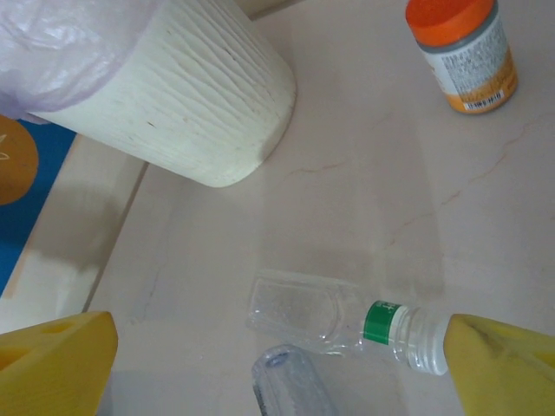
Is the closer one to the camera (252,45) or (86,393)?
(86,393)

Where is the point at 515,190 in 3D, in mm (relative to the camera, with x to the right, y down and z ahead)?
(178, -13, 251)

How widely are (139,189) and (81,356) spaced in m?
0.657

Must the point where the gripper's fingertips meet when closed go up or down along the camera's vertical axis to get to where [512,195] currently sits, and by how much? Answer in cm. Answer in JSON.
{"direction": "up", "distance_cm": 4.3}

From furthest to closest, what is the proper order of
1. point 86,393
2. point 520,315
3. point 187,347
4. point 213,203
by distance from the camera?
point 213,203 > point 187,347 > point 520,315 > point 86,393

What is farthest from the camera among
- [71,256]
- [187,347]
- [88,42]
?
[71,256]

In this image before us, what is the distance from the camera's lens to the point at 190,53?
1.072ft

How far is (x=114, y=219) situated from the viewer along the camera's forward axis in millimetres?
722

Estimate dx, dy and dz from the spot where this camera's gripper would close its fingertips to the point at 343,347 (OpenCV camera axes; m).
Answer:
(0.054, 0.080, 0.182)

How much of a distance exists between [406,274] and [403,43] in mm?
253

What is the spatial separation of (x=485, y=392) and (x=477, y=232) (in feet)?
0.688

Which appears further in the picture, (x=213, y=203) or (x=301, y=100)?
(x=213, y=203)

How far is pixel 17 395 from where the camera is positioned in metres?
0.061

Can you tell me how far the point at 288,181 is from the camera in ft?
1.352

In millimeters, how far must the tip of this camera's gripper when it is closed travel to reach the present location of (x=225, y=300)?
333

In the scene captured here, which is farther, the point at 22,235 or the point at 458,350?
the point at 22,235

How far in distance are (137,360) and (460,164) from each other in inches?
18.94

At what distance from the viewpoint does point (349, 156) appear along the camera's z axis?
1.195 ft

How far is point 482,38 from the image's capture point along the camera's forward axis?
22.3 cm

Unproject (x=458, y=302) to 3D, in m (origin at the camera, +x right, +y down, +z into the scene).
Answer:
(0.135, 0.069, 0.250)

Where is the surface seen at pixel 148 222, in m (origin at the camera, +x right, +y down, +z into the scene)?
(-0.228, 0.026, 0.611)

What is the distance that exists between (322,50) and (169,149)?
0.804 feet

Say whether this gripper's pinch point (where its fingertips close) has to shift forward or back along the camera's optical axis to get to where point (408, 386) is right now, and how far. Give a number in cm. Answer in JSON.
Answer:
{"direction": "forward", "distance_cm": 15.7}

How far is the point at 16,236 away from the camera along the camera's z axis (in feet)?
1.994

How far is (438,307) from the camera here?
0.844 feet

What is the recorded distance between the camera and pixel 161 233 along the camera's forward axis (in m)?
0.566

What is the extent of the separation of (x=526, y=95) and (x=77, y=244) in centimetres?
74.6
